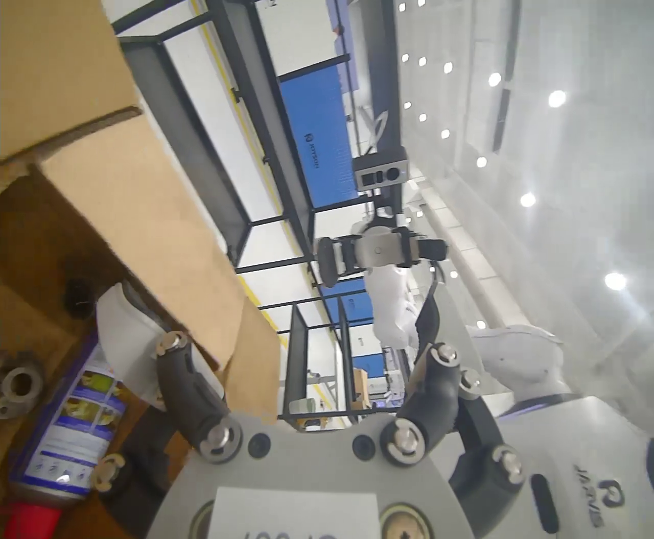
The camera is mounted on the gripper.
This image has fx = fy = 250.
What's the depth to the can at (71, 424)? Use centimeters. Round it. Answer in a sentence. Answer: The z-distance from the camera to the can at (71, 424) is 18 cm.
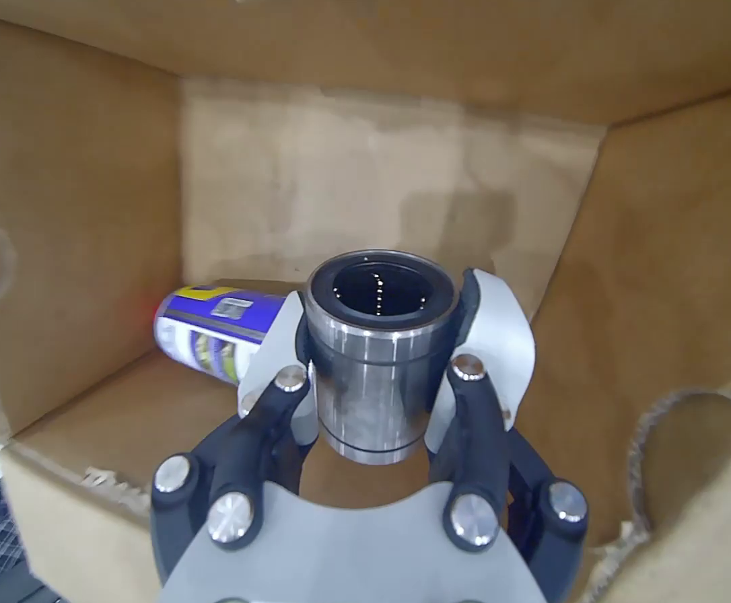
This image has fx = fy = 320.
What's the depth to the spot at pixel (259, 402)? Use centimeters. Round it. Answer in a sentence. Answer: The z-distance from the camera to the spot at pixel (259, 402) is 8 cm.
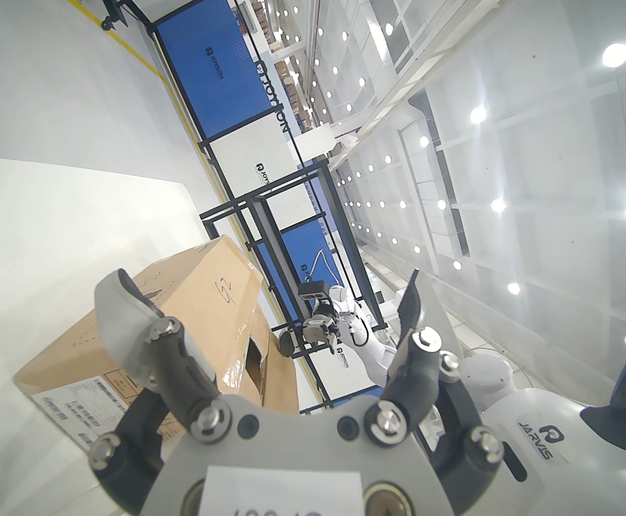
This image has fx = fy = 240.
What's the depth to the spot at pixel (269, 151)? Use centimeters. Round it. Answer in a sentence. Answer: The z-distance from the camera to the spot at pixel (269, 151) is 288 cm.
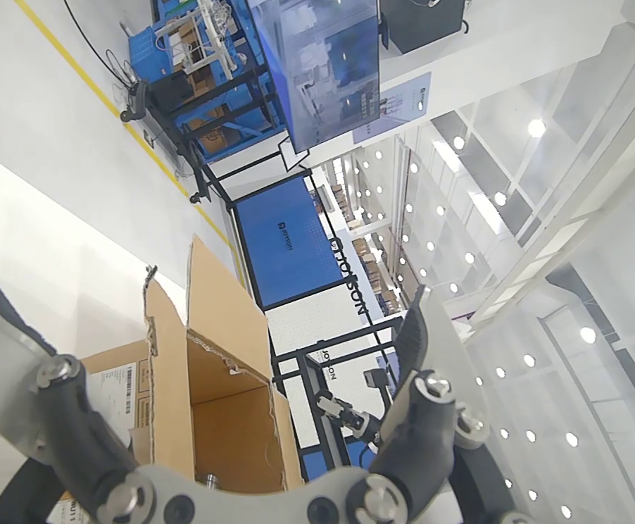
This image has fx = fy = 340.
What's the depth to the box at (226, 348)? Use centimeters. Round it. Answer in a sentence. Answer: The z-distance from the camera to the box at (226, 348) is 40 cm.
